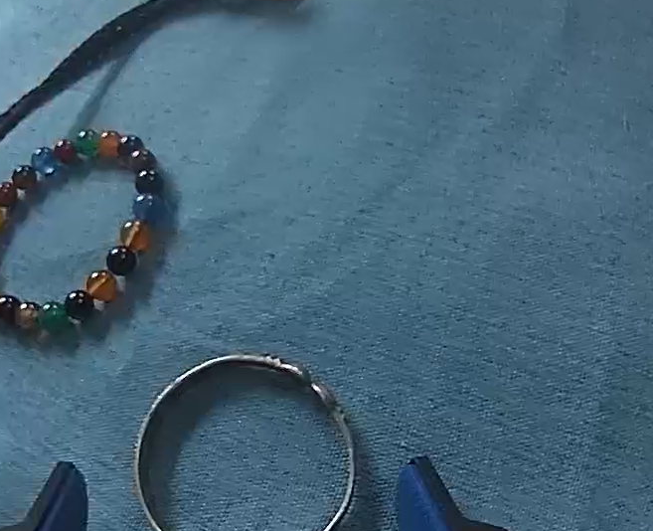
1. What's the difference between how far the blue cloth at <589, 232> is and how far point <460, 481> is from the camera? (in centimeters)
2.0 centimeters
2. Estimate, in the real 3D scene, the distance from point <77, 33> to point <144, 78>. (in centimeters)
4.7 centimeters
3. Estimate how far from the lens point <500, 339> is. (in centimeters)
13.0 centimeters
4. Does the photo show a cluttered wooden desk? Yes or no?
No
